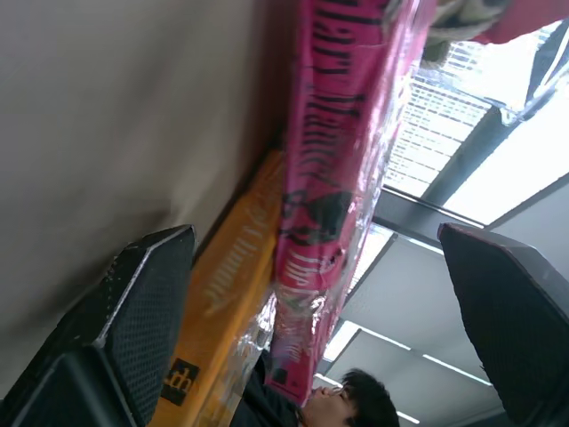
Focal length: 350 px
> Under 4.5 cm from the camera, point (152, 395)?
nope
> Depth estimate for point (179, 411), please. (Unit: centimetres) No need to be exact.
Close to 11 cm.
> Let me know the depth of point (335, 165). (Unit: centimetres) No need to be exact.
It's roughly 9 cm from the lens.
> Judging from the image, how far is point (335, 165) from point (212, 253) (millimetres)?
Straight line: 71 mm.
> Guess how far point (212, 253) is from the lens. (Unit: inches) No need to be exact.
It's about 6 in away.
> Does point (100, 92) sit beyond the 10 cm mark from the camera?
nope
